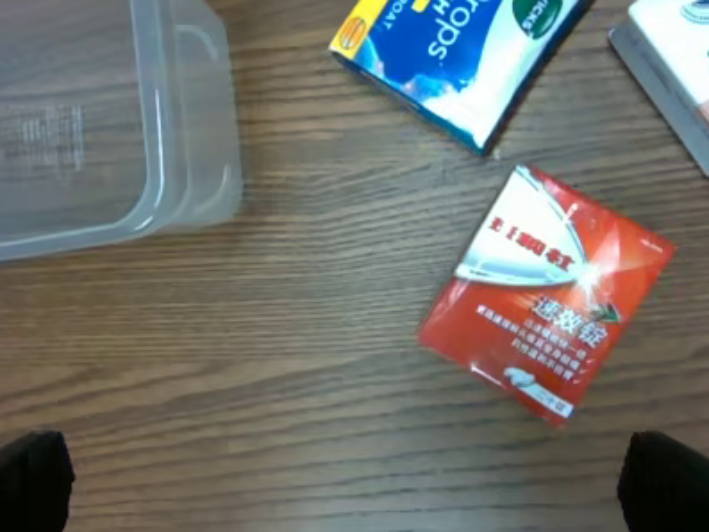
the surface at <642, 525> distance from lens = 9 cm
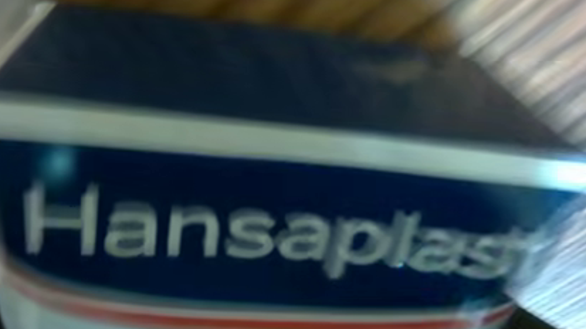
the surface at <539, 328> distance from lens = 8 cm
